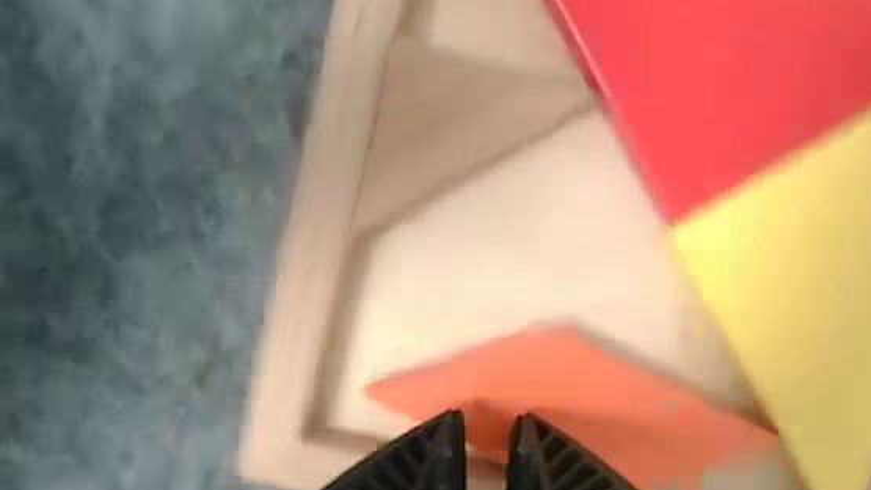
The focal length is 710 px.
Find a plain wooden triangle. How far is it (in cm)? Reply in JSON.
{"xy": [455, 113], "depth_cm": 12.1}
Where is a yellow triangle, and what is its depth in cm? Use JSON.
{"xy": [818, 263], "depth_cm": 12.2}
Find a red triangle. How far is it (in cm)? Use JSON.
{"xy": [727, 57], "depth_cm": 11.8}
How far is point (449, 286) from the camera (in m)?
0.13
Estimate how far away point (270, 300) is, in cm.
12.6
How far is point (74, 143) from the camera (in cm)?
11.9
